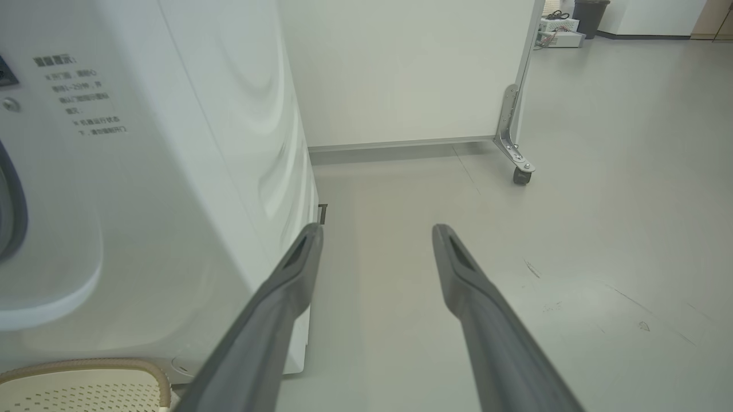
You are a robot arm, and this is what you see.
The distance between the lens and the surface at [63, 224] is 0.217 m.
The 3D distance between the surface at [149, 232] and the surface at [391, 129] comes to 0.703 m.
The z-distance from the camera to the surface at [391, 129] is 0.824 m.
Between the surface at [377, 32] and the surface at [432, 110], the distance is 0.258 m.
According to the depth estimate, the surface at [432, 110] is 0.802 m from the camera.
